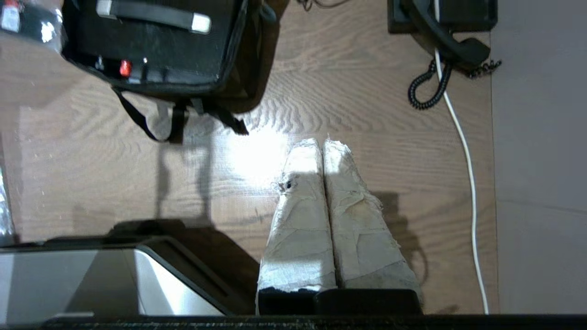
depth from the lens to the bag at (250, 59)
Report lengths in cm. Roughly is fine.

Approximately 55 centimetres.

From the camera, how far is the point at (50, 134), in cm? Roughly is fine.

Approximately 66 centimetres.

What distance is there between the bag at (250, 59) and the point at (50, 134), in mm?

Approximately 489 millimetres.

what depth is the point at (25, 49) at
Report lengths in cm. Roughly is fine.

Approximately 66 centimetres.

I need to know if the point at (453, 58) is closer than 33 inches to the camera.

Yes.

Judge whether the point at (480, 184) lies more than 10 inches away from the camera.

Yes.

